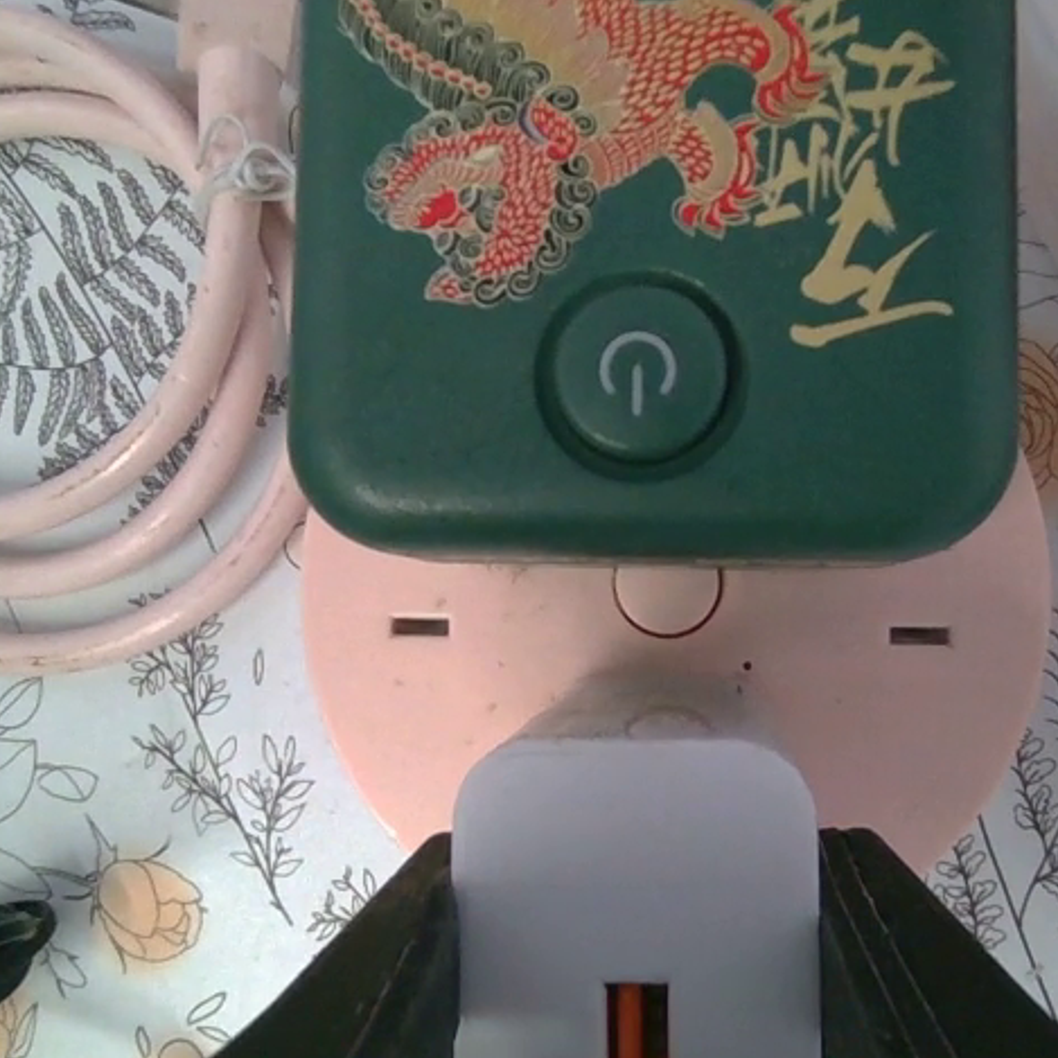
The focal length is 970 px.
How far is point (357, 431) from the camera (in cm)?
7.4
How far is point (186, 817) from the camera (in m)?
0.160
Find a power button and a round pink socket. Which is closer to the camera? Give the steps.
Power button: pixel (639, 357), depth ≈ 7.0 cm
Round pink socket: pixel (878, 655), depth ≈ 12.7 cm
Depths: 7.0 < 12.7
Closer: power button
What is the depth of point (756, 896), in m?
0.080
